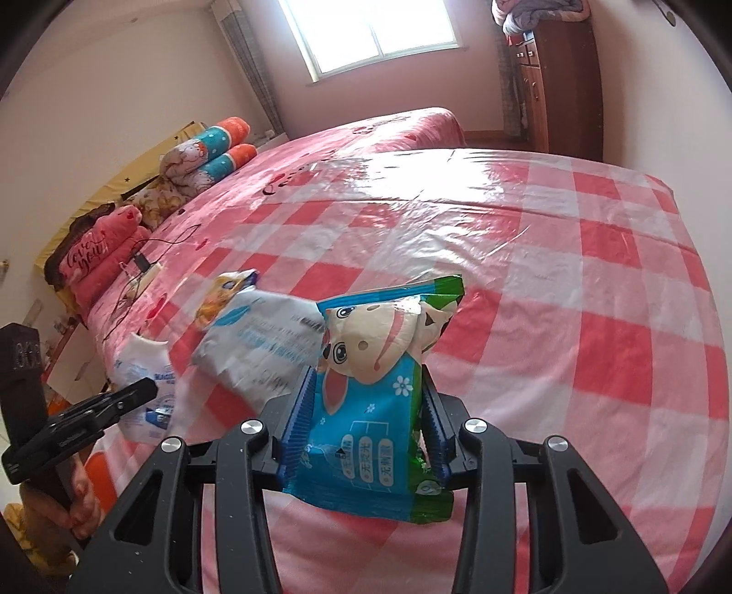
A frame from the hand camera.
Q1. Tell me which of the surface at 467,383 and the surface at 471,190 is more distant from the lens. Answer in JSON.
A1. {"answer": "surface at 471,190"}

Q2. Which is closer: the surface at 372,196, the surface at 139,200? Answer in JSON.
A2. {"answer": "surface at 372,196"}

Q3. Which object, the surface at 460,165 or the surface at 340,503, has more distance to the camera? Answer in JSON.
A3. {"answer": "surface at 460,165"}

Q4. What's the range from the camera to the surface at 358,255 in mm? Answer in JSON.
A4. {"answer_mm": 250}

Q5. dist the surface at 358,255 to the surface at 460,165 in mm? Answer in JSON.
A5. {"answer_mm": 196}

